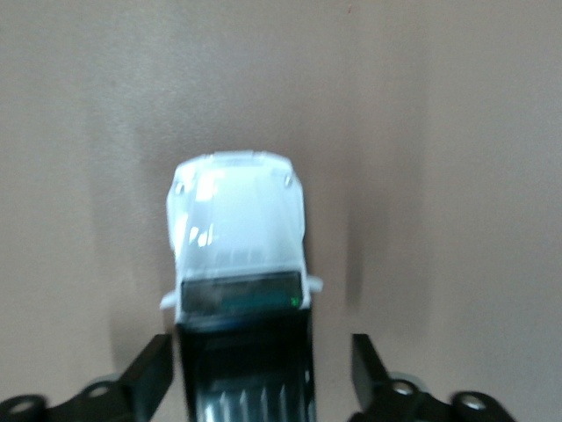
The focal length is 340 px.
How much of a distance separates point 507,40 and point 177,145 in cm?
15.1

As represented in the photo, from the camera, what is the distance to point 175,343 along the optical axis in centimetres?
15.6

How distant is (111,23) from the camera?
0.13 meters

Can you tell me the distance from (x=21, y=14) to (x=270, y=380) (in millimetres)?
165

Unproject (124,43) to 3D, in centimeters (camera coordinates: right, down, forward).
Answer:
(-6.2, -6.7, 13.1)

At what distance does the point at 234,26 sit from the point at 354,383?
0.15 m

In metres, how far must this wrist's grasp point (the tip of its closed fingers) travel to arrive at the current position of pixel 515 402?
0.13

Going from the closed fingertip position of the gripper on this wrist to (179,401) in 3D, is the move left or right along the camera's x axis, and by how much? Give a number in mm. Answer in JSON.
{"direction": "left", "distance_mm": 39}

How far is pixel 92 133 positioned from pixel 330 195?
100 millimetres

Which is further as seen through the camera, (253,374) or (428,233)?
(428,233)

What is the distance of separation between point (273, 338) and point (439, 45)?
141 millimetres

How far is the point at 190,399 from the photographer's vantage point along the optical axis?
129 mm

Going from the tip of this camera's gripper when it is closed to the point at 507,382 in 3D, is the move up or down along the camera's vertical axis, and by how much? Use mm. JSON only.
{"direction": "down", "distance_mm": 23}

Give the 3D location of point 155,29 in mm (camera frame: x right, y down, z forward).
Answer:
(-50, -72, 132)

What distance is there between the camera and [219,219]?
0.14m

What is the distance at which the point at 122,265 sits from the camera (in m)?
0.14

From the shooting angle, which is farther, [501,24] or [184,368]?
[501,24]

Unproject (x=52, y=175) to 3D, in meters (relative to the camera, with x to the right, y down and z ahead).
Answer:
(-0.092, -0.016, 0.133)

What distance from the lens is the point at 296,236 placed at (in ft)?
0.48

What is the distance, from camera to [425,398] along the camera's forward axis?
10.6cm

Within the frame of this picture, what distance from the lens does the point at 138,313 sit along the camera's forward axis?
14.4cm

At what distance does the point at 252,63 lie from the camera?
0.14m

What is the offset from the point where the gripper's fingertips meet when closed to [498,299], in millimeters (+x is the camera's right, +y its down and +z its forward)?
(115, -21, 1)

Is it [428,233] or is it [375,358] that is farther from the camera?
[428,233]

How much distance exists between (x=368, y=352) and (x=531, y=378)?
0.347ft
